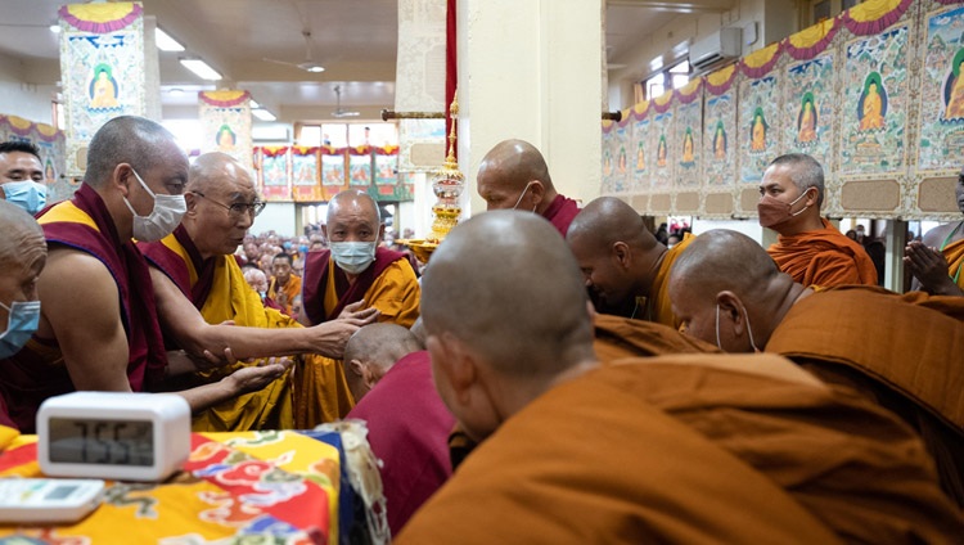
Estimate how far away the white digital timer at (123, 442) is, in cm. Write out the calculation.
Edges: (37, 433), (191, 437)
True span ≈ 21.3 cm
Span in the image = √((191 - 37)² + (437 - 433)²) = 154 px
Focal length ≈ 740 px
Distance = focal length × true span / span in the image = 740 × 21.3 / 154 = 102.4 cm
